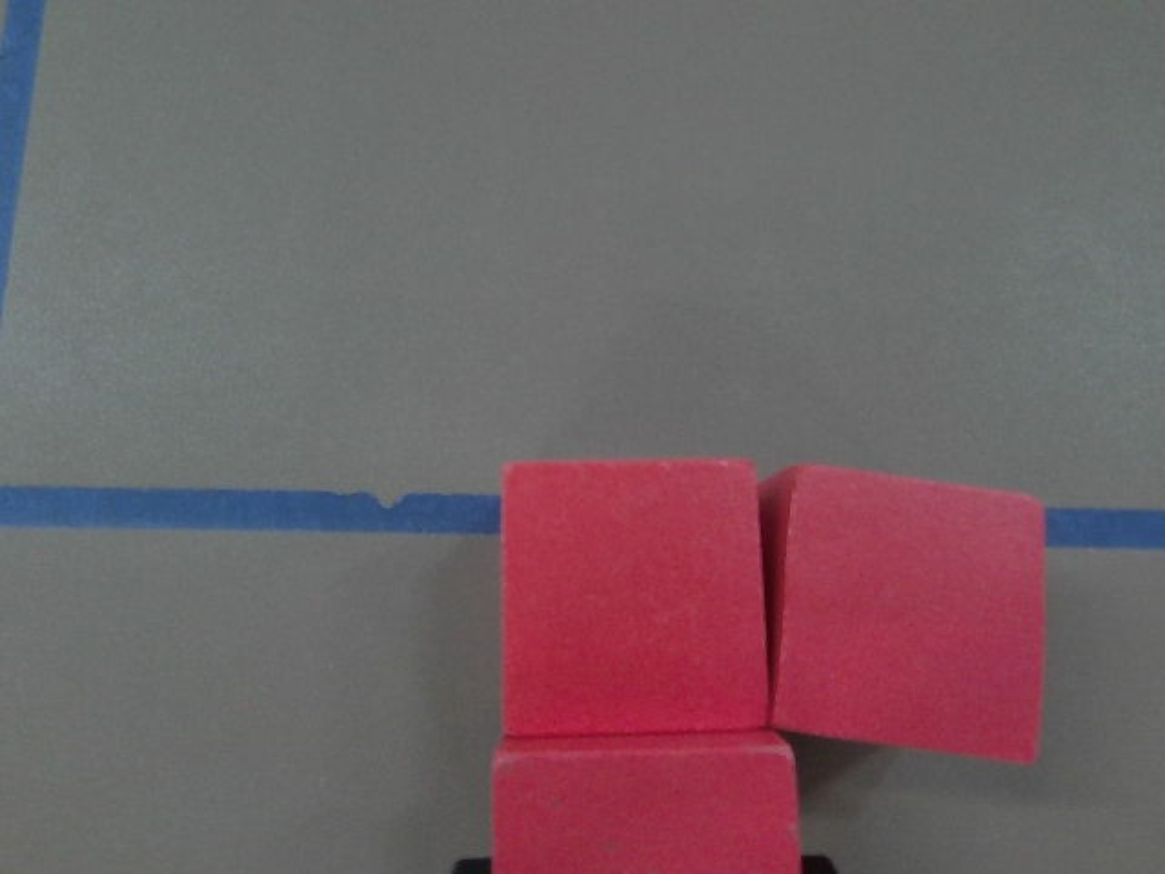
(1) Measure the width of the turned block at 905,610 from the image. Report lengths in centimetres. Answer in JSON.
Solution: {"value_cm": 5.4}
(2) Depth to the corner block at 632,590, please. Report lengths in centimetres. Answer in JSON.
Solution: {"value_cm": 16.1}
